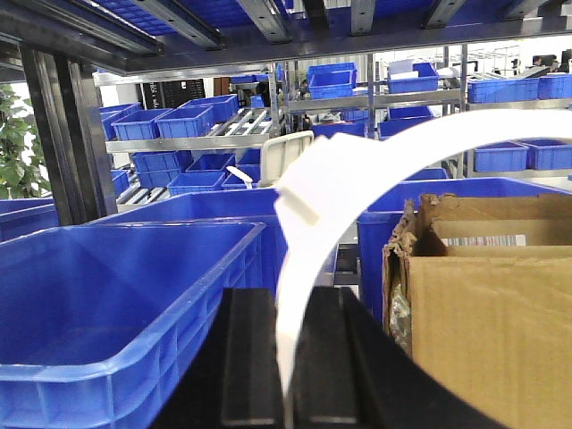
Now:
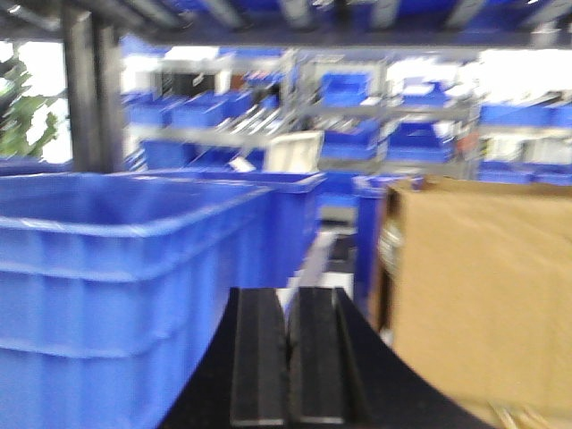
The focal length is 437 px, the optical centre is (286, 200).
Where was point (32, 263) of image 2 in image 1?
out of view
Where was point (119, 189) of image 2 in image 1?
[105, 240]
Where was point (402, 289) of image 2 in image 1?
hidden
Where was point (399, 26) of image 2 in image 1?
[379, 28]
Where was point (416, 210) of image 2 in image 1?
[421, 278]
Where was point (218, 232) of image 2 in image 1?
[208, 310]
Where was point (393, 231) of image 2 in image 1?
[398, 299]
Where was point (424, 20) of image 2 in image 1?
[407, 18]
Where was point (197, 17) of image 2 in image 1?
[169, 41]
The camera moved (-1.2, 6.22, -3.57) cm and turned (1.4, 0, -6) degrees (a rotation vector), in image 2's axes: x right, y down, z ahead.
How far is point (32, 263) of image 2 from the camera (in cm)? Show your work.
Same point in image 1: out of view, so can't triangulate
Estimated depth ≈ 26.2 cm
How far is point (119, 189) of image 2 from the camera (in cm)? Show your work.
Same point in image 1: (105, 240)
Lens distortion: small
Corrected for the turn = (105, 240) rotated by (-1.4, 0, 6) degrees = (101, 232)
Parallax in y = 232 − 189 = 43 px
Pixels from centre = 232 − 200 = 32 px
Depth = (focal length × move down − pixels from centre × move ahead) / parallax = (437 × 6.22 − 32 × (-3.57)) / 43 = (2718.14 − (-114.24)) / 43 = 2832.38 / 43 = 65.9 cm
